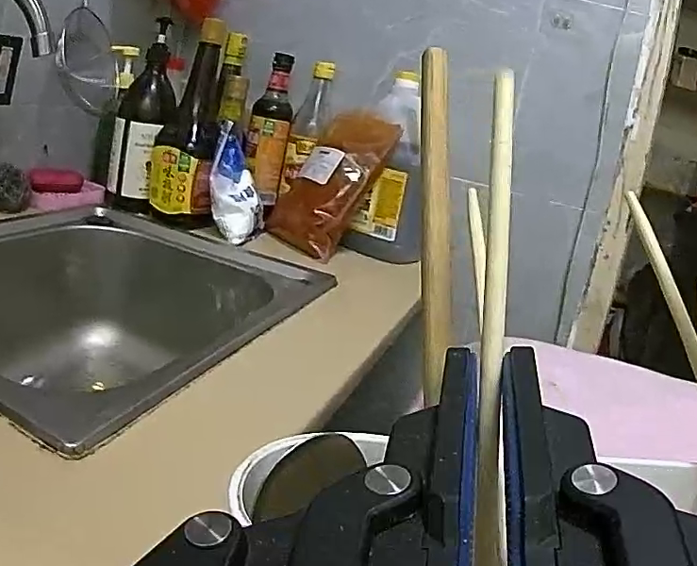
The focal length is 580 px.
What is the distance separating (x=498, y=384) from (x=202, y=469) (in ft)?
0.725

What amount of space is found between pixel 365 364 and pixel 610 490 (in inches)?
15.55

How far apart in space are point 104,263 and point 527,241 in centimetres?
57.6

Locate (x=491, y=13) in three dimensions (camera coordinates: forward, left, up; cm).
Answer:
(73.6, -19.2, 38.0)

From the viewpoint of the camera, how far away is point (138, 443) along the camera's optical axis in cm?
29.9

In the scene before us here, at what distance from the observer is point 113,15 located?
73.5 centimetres

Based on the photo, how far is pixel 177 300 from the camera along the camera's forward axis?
2.198ft

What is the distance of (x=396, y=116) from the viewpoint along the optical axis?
2.430 feet

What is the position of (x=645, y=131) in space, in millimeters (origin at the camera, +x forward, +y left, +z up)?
(722, -416, 212)

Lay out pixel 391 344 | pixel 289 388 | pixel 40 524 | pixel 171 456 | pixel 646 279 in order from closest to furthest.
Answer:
pixel 40 524, pixel 171 456, pixel 289 388, pixel 391 344, pixel 646 279

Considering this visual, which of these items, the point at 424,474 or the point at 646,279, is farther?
the point at 646,279

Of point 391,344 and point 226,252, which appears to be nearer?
point 391,344

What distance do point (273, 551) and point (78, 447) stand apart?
0.240 metres

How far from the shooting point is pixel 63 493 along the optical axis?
0.799 feet

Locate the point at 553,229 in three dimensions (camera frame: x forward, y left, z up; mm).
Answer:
(783, -289, 74)

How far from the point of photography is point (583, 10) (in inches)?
27.40

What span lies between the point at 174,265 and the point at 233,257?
7.6 cm

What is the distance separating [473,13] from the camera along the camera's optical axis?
745mm

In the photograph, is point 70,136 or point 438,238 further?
point 70,136

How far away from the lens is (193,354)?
0.406 meters

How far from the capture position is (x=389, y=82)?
31.68 inches

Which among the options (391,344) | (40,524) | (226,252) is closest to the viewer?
(40,524)

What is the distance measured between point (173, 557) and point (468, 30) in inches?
31.82
